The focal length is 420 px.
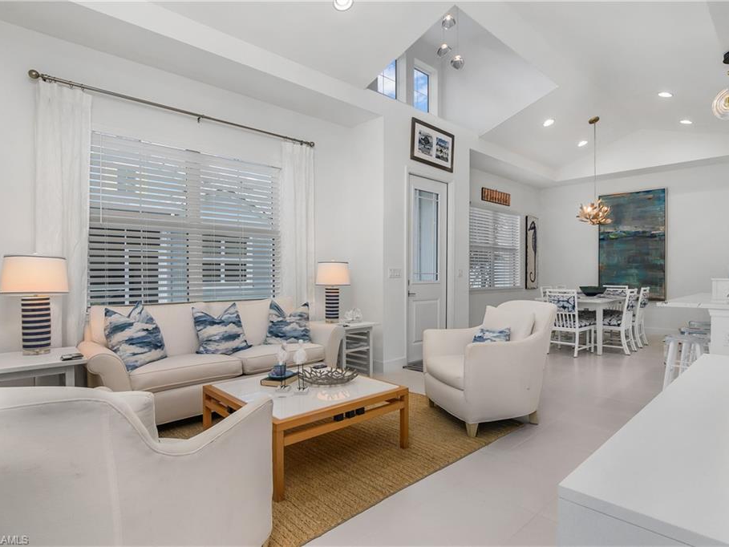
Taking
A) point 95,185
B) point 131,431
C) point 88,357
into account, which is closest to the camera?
point 131,431

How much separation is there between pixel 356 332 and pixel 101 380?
2.38 metres

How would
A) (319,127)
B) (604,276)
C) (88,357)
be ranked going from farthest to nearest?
(604,276) → (319,127) → (88,357)

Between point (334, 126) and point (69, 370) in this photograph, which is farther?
point (334, 126)

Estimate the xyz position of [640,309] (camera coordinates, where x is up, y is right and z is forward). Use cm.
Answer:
(-54, 409, 612)

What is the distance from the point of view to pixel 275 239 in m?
4.58

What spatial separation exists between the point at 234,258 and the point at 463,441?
2764 millimetres

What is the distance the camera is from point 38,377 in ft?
10.5

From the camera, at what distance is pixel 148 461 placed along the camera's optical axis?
1.14 meters

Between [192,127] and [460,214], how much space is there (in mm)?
3434

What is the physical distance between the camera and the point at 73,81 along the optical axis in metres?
3.35

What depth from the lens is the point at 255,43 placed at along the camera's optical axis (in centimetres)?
367

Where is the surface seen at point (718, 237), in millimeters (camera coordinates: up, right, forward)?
(577, 5701, 6600)

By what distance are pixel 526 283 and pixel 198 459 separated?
312 inches

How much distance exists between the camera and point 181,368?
10.1 ft

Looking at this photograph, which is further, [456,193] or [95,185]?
[456,193]

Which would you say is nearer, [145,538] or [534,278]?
[145,538]

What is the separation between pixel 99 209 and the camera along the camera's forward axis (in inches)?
137

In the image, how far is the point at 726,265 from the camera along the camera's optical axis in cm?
653

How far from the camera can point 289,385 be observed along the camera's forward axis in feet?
8.84

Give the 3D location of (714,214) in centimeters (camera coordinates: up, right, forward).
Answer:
(96, 568, 664)

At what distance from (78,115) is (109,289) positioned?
134cm

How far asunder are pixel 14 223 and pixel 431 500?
333 centimetres
